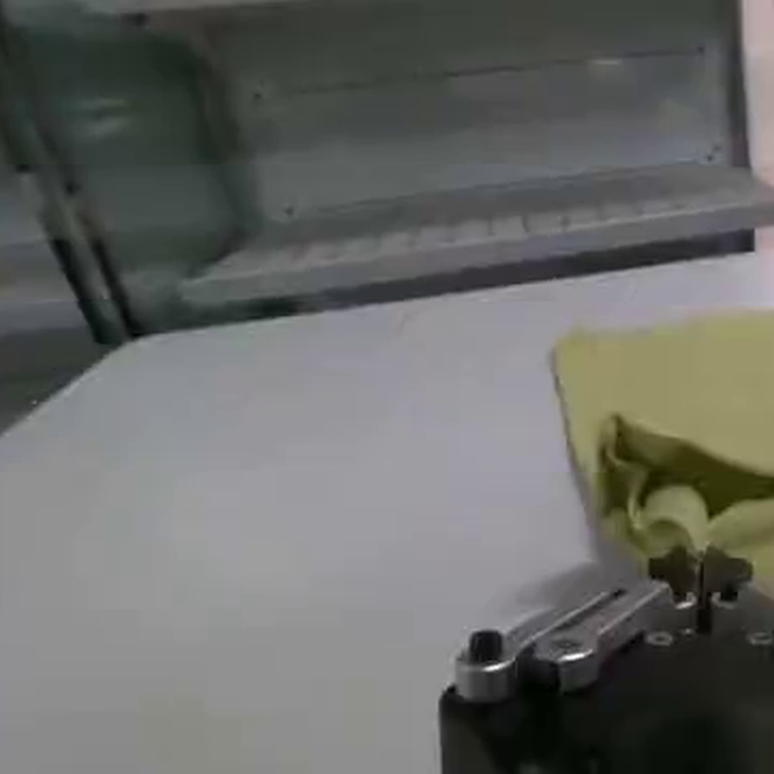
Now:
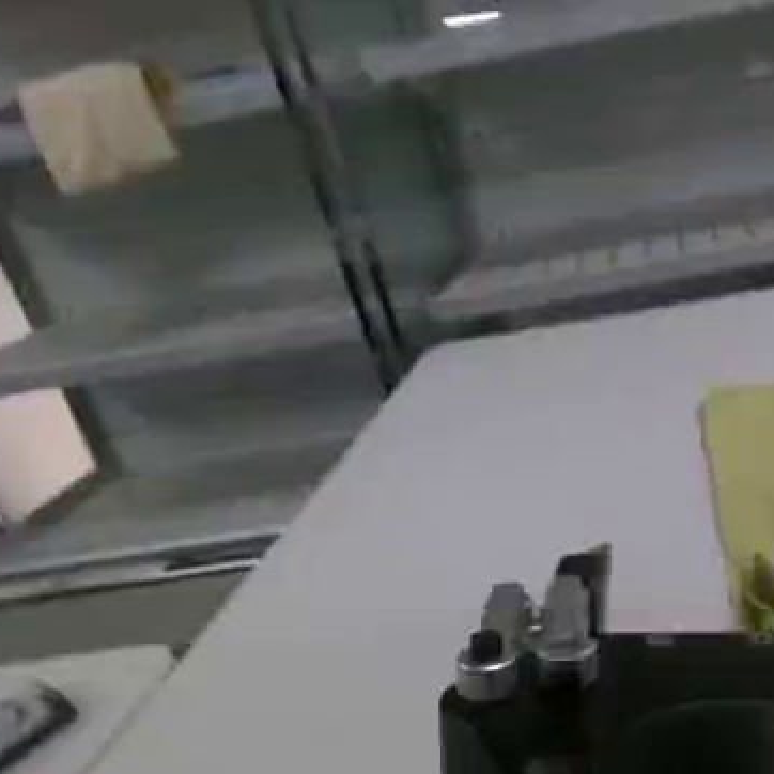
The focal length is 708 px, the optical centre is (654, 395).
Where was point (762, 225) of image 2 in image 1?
[576, 214]
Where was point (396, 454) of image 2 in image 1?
[23, 484]
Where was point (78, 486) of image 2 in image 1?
out of view
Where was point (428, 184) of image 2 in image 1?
[190, 148]
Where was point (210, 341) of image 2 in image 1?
out of view
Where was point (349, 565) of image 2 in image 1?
out of view
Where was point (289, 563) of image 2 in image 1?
out of view
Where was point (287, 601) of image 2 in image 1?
out of view
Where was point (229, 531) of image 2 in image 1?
out of view
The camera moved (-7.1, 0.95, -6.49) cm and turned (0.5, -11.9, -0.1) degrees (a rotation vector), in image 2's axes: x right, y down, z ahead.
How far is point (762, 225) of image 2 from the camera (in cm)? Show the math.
Match in image 1: (576, 214)
Lens distortion: small
Corrected for the turn = (576, 214) rotated by (-0.5, 11.9, 0.1) degrees = (724, 221)
Parallax in x = 724 − 762 = -38 px
Pixels from centre = 724 − 654 = 70 px
Depth = (focal length × move right − pixels from centre × move ahead) / parallax = (708 × (-7.1) − 70 × (-6.49)) / (-38) = (-5026.8 − (-454.3)) / (-38) = -4572.5 / (-38) = 120.3 cm
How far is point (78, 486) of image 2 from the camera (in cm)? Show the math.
Match in image 1: out of view, so can't triangulate
Depth ≈ 159.2 cm
